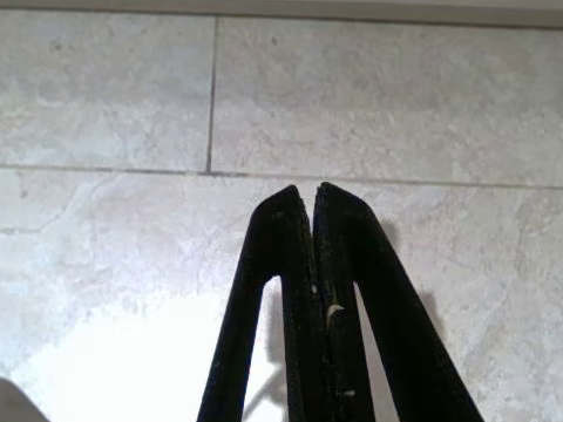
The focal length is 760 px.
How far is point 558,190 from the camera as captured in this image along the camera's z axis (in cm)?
61.5

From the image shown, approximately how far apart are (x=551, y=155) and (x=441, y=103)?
9.7cm

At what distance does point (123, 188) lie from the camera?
0.602m

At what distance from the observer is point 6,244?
0.590 m

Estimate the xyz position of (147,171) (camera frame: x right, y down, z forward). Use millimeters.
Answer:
(-108, -32, 605)

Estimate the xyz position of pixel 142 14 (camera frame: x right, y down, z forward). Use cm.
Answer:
(-11.6, -16.3, 63.1)

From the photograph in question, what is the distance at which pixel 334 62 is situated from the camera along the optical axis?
0.628 metres

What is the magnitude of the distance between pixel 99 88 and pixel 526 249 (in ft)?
1.197

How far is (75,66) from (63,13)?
0.048 m

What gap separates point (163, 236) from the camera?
1.952ft

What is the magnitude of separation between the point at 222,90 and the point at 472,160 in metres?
0.208

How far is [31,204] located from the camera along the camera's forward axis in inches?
23.48

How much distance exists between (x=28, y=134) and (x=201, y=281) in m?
0.185

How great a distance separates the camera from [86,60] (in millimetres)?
622

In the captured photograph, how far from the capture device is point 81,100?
0.615 metres

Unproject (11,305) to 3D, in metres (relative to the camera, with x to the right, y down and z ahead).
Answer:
(-0.211, 0.073, 0.581)

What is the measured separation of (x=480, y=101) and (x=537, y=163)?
2.67 inches

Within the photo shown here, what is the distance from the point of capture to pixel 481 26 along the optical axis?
25.14 inches
